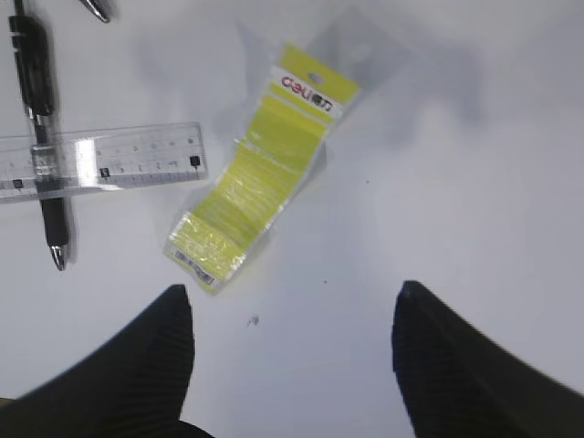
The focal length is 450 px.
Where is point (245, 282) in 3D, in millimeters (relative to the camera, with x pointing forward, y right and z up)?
(254, -27, -46)

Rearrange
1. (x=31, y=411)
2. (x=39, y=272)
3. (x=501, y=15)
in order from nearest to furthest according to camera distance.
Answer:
(x=31, y=411) → (x=501, y=15) → (x=39, y=272)

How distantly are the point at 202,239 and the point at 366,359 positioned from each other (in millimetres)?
113

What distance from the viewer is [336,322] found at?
249mm

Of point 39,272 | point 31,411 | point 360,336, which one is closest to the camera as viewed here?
point 31,411

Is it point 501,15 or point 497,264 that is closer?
point 501,15

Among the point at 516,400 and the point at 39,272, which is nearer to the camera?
the point at 516,400

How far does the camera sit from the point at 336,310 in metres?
0.25

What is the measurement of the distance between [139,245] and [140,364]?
0.19 m

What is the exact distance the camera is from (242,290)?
0.26 m

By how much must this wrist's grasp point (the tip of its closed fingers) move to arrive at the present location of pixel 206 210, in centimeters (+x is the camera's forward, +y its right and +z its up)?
(11.2, -4.4, 2.1)

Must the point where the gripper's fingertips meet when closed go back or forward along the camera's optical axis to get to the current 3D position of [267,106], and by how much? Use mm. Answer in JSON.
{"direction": "forward", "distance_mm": 95}

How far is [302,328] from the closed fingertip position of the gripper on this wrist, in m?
0.14

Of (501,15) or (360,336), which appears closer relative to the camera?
(501,15)

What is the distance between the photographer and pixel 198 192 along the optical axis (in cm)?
24.5

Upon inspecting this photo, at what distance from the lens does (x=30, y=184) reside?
25.4cm

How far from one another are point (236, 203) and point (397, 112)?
94 millimetres

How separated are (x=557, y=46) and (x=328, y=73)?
0.328 ft

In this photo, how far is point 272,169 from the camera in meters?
0.22

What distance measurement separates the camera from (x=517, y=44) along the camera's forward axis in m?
0.20

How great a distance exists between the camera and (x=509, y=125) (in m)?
0.20

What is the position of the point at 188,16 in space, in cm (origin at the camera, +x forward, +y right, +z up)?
(22.0, -5.2, 9.0)

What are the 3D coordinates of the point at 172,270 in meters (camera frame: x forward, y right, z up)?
(0.261, -0.070, -0.040)

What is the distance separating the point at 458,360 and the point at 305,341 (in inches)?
7.28

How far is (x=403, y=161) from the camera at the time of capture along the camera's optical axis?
0.22 m

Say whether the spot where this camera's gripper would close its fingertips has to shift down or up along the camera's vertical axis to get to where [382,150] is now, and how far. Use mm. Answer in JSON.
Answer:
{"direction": "up", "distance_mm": 51}
